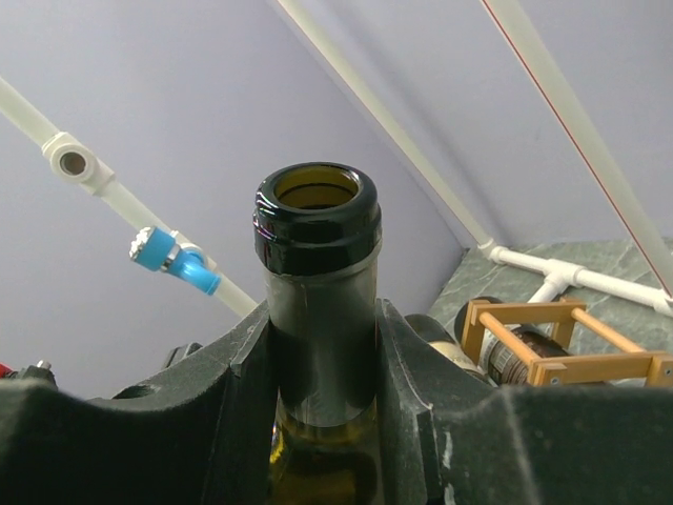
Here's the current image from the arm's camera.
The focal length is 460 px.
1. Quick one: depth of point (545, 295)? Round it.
About 70 cm.
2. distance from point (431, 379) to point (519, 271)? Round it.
About 80 cm.
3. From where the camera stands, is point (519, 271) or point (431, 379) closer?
Point (431, 379).
